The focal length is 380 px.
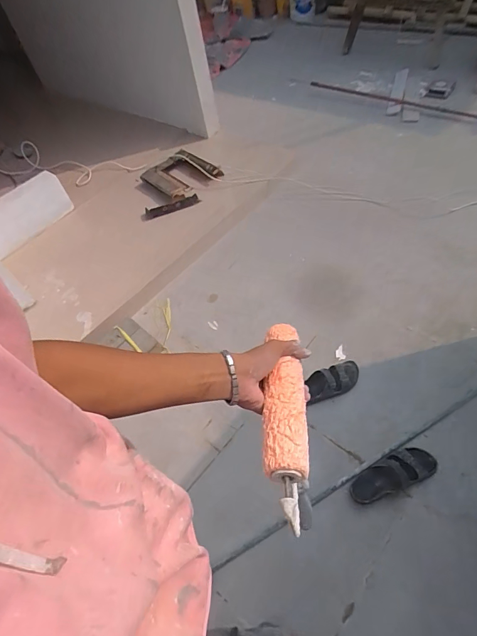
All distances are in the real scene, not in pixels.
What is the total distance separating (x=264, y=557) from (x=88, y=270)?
1527 mm

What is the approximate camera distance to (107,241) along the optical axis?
206.4 cm

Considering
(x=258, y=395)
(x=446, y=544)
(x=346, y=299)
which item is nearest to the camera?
(x=258, y=395)

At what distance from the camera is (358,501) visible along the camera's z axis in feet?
4.002

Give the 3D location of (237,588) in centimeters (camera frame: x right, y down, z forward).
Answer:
(-0.3, 80.6, 113.5)

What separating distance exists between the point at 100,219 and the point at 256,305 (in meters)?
1.034

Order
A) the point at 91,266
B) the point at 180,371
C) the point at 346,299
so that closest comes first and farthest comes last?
the point at 180,371 < the point at 346,299 < the point at 91,266

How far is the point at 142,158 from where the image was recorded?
2325 millimetres

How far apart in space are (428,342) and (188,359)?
4.521 ft

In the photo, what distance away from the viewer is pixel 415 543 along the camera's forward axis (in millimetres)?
1139

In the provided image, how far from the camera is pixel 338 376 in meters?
1.474

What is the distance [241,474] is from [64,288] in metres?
1.243

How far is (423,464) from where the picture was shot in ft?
4.098

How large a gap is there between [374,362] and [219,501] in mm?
790

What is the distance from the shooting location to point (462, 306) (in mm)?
1621

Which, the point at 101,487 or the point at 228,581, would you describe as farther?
the point at 228,581

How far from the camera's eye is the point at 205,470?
1.370m

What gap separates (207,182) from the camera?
220.5 centimetres

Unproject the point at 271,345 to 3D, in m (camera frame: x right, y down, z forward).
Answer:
(0.045, 0.038, 0.526)

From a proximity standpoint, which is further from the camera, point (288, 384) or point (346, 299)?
point (346, 299)

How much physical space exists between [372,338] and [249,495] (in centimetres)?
80.1

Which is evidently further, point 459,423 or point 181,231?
point 181,231

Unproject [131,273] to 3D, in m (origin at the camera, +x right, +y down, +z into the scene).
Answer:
(-0.548, -0.227, 1.953)
